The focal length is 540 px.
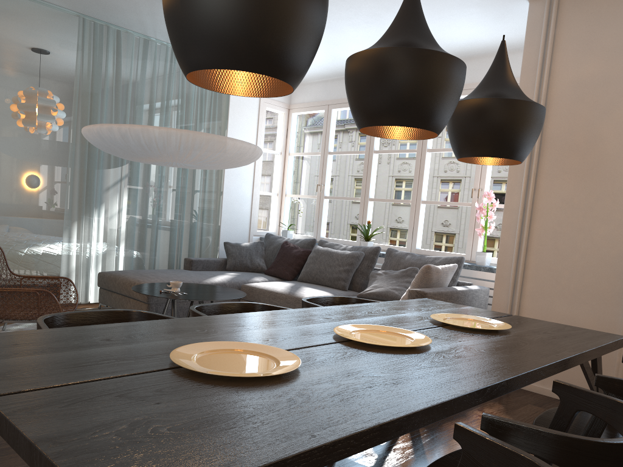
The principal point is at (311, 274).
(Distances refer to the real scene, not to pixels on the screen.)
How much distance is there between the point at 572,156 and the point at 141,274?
3.73 metres

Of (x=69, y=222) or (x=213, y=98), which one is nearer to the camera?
(x=69, y=222)

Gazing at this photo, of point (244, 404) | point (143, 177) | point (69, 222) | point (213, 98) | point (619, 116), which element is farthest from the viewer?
point (213, 98)

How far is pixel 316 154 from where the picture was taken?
6.64m

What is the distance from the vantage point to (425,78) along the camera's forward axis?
65.7 inches

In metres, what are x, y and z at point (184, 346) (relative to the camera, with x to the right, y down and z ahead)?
(-0.36, 0.21, 1.54)

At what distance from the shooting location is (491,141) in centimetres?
221

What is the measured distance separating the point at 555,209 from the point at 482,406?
4.81 feet

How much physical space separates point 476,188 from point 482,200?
5.5 inches

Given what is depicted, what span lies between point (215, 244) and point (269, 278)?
3.59ft

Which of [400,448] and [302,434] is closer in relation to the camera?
[302,434]

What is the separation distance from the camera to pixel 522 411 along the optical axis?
11.1 ft

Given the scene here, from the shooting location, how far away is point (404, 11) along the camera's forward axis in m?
1.80

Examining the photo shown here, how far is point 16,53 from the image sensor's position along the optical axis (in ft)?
15.2

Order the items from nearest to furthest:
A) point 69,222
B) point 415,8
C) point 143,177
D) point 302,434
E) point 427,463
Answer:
point 302,434
point 415,8
point 427,463
point 69,222
point 143,177

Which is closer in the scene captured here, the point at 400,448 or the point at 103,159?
the point at 400,448

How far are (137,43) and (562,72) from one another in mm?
3965

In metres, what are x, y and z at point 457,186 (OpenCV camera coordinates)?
(16.66, -10.02, 61.50)

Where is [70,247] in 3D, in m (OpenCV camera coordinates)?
(-2.32, -0.26, 5.19)

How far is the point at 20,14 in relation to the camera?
15.2 ft

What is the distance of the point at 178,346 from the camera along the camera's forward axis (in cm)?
160

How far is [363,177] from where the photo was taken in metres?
6.11

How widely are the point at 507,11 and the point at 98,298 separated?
4.49m
